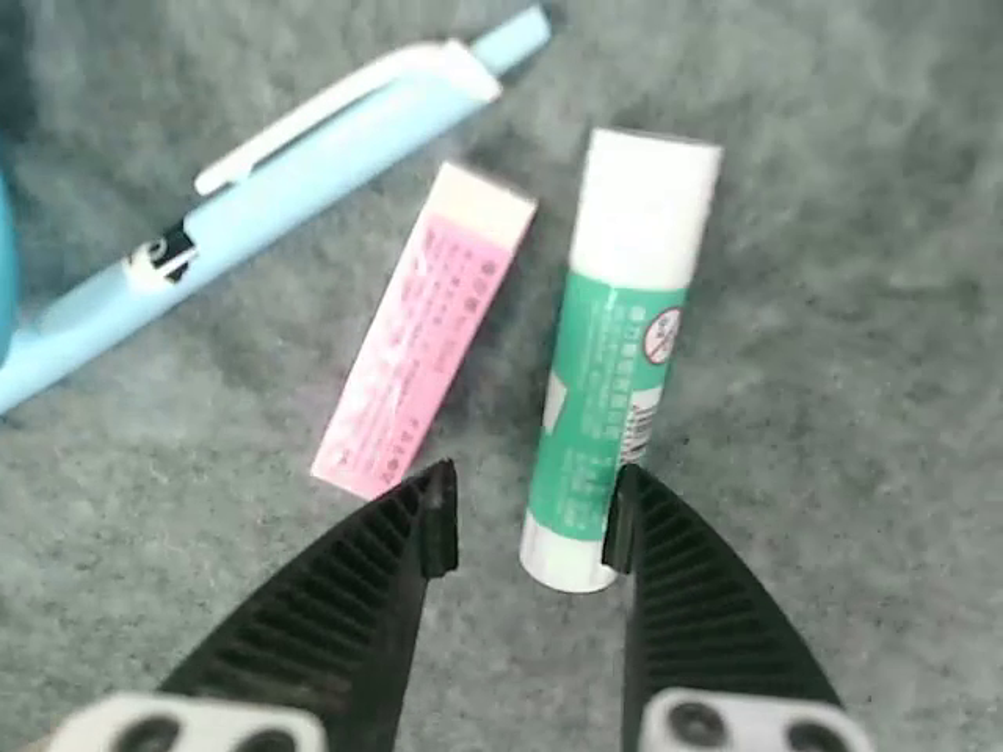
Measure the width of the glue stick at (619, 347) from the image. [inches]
About 0.8 in.
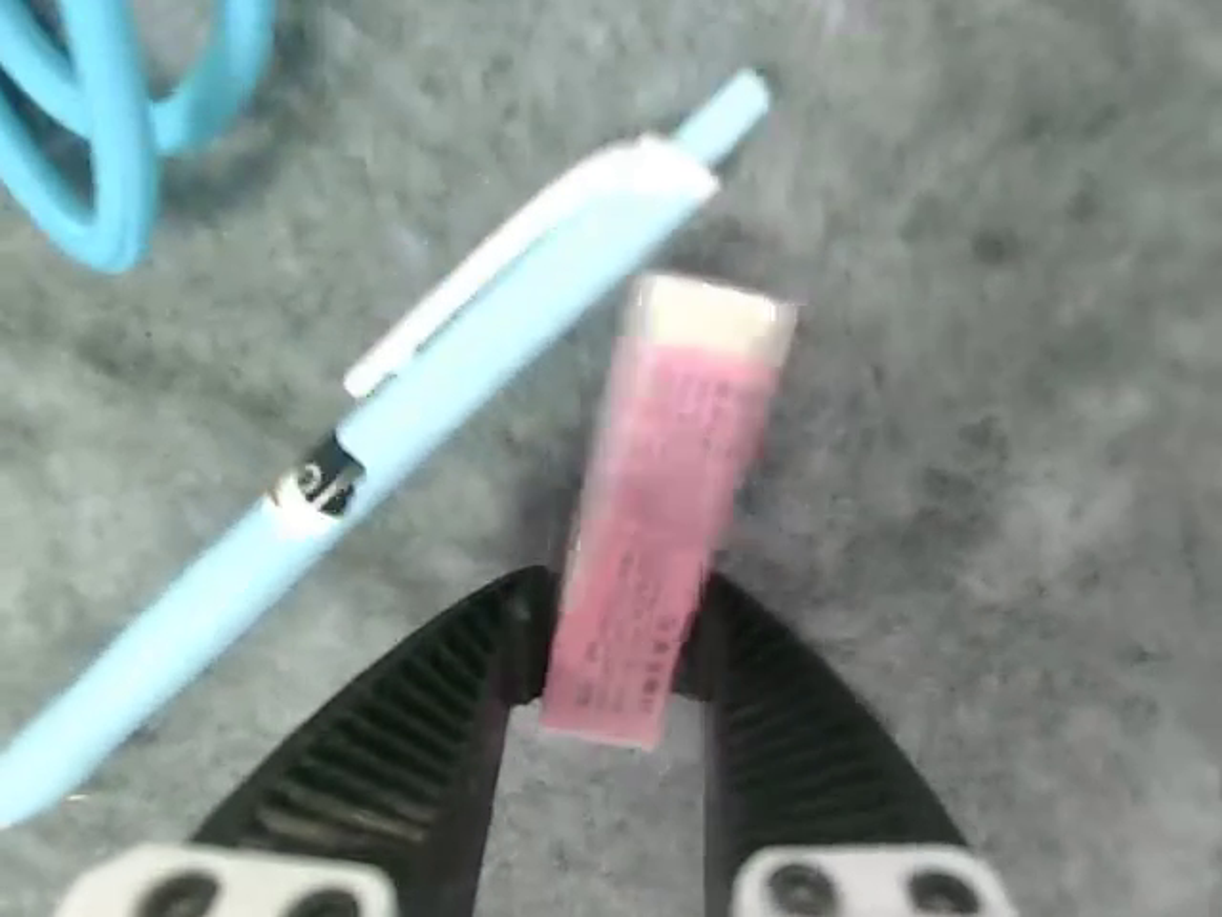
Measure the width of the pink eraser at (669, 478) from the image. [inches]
About 0.7 in.
